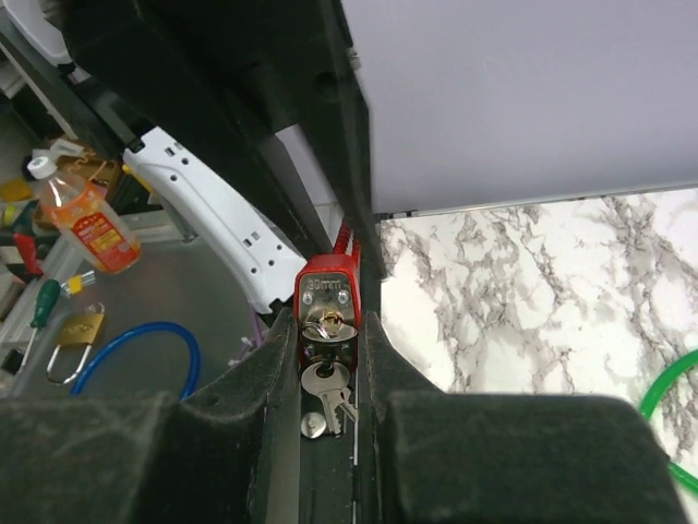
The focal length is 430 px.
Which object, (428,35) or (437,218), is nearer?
(428,35)

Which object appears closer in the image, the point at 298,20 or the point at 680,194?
the point at 298,20

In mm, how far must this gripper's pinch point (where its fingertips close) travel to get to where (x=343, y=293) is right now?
28

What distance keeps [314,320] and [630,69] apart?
0.62 metres

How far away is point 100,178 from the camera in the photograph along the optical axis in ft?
6.09

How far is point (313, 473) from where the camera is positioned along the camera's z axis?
0.46 metres

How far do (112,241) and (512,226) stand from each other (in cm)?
61.8

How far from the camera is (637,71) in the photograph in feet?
1.79

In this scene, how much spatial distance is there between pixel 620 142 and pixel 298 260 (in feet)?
1.70

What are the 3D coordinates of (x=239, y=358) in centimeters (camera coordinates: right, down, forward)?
(-14.8, 12.4, 56.3)

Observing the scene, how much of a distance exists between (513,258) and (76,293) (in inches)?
27.22

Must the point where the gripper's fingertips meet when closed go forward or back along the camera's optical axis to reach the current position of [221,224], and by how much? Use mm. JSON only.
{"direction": "forward", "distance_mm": 242}

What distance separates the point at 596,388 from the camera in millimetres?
457

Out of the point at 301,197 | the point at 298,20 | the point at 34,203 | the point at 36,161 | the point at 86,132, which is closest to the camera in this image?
the point at 298,20

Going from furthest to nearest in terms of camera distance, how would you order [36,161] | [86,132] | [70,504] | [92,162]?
[92,162] > [36,161] > [86,132] > [70,504]

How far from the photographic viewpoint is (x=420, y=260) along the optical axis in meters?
0.62

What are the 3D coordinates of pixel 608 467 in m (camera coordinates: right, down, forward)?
(0.018, 0.014, 0.030)

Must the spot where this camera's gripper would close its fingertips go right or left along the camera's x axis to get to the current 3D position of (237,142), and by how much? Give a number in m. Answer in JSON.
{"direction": "left", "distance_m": 0.029}

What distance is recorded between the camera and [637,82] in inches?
21.86

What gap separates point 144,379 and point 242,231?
30.8cm

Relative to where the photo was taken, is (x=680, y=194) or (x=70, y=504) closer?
(x=70, y=504)

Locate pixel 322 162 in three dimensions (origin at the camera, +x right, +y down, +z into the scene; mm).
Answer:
(-10, -33, 140)

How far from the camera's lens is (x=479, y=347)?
20.23 inches

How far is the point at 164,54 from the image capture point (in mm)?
105

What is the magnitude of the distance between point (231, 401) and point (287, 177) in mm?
99

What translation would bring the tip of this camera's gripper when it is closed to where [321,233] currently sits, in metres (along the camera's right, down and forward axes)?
(-0.006, -0.032, 0.018)

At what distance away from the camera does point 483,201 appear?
71.1cm
